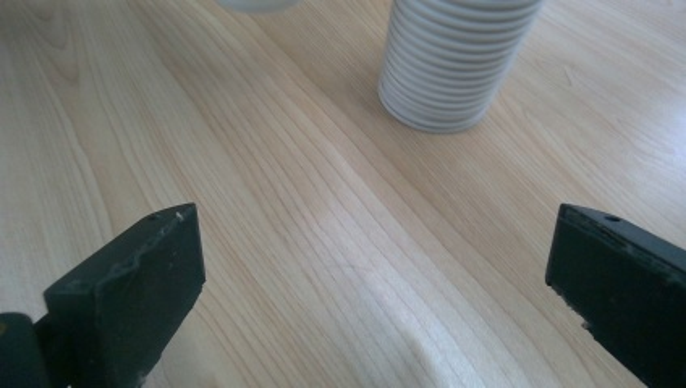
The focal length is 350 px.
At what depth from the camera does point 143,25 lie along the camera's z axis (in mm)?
263

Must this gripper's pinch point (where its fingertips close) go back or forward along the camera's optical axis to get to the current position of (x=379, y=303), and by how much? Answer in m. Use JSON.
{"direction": "forward", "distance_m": 0.047}

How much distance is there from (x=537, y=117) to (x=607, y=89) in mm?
67

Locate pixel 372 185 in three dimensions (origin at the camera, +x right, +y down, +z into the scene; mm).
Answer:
(17, -5, 193)

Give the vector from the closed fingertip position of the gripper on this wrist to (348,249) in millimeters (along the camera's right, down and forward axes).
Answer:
(-6, 21, 60)

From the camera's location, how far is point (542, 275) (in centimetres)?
17.0

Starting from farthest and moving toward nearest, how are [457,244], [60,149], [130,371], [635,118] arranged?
[635,118], [60,149], [457,244], [130,371]

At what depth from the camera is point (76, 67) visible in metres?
0.235

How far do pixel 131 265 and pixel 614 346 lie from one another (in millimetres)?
96

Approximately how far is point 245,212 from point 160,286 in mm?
113

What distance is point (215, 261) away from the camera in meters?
0.166

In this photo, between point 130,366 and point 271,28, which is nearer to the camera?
point 130,366

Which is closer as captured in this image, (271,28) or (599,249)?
(599,249)

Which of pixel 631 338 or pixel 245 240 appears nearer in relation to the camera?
pixel 631 338

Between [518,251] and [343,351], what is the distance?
0.328 feet

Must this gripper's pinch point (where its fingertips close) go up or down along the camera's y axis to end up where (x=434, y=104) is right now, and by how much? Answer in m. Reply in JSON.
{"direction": "up", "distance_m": 0.057}

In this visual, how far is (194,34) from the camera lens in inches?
10.15

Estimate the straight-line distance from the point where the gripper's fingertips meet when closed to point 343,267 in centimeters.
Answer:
6.3

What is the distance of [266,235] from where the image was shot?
0.574 feet

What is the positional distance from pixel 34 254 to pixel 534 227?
247 millimetres

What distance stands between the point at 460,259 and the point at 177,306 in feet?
0.444

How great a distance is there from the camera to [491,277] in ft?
0.553

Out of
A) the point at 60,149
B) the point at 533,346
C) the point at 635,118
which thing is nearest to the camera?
the point at 533,346

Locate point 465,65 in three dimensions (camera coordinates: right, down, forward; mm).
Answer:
(61, -63, 173)

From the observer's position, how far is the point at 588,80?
0.824ft

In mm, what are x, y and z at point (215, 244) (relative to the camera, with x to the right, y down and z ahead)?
(-61, 25, 171)

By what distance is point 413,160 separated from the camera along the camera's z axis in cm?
20.4
